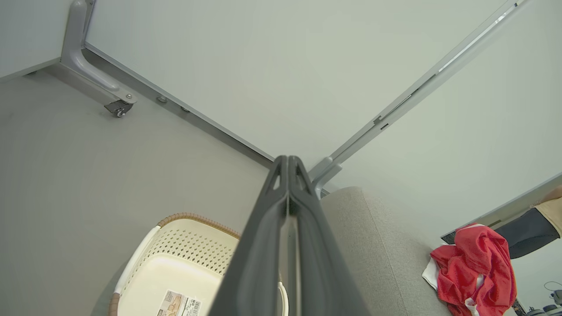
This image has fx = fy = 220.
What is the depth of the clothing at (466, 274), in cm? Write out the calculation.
Physical size: about 17.0 cm
Endpoints: (437, 280), (511, 265)
Size in the image = sqrt((511 - 437)^2 + (280 - 265)^2) = 76 px
Distance from the camera = focal length * physical size / size in the image = 220 * 17.0 / 76 = 49.2 cm
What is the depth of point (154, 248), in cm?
44.9
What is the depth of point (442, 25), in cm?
63.9
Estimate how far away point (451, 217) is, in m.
1.222
